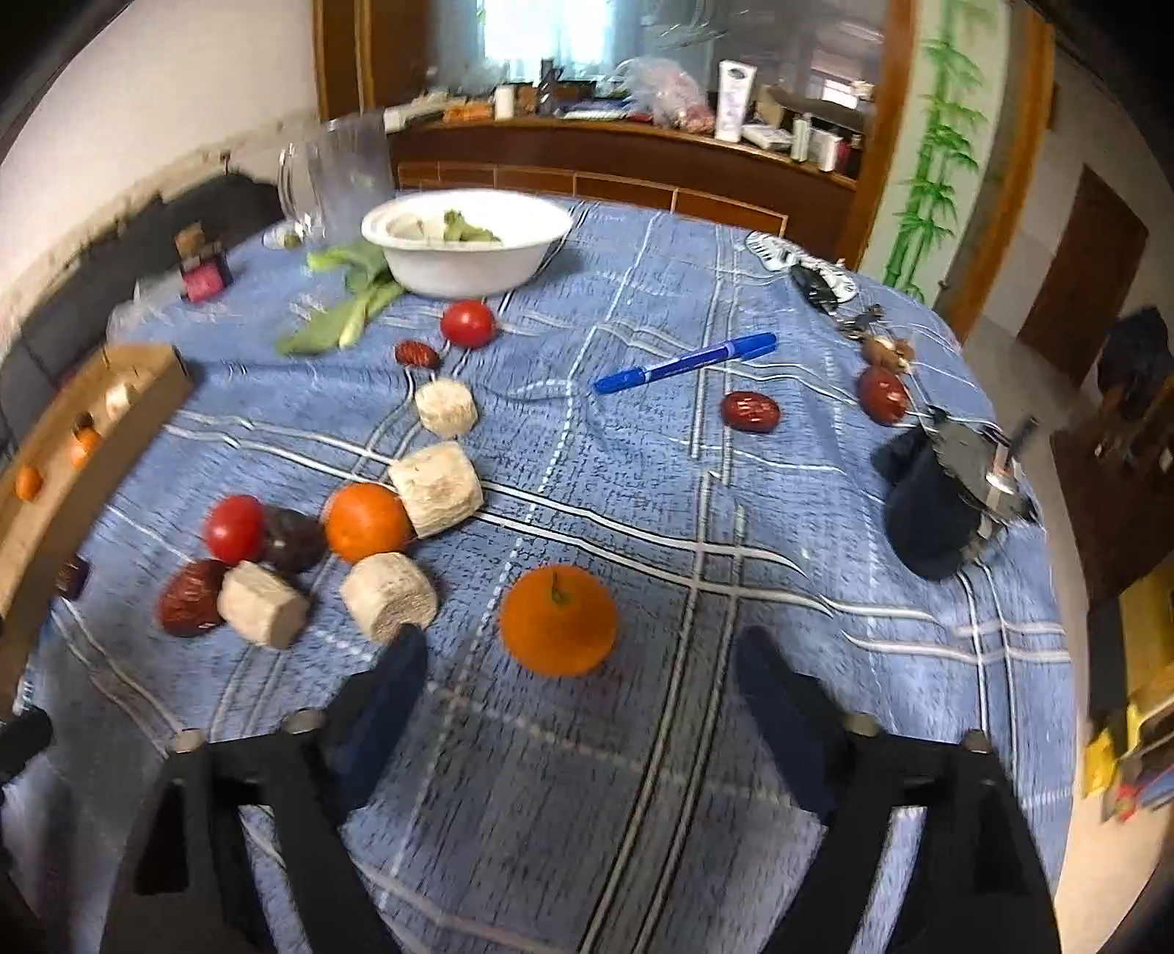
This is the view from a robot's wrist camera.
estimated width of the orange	4 centimetres
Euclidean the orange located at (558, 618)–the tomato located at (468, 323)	18 centimetres
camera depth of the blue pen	24 centimetres
